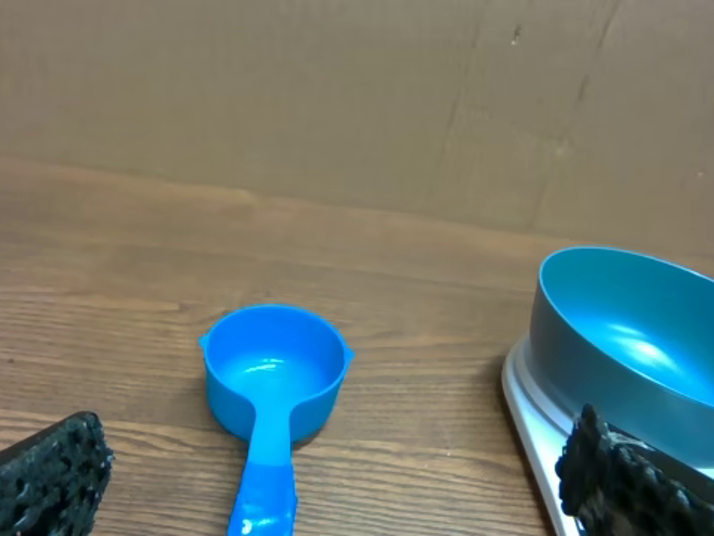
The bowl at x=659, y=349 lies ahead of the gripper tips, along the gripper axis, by 9.1in.
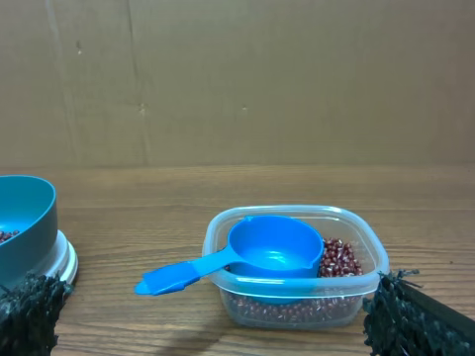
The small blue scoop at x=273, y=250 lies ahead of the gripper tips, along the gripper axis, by 7.8in.
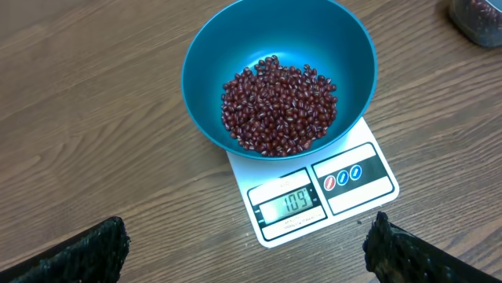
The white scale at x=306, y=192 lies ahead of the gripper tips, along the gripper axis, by 5.7in.
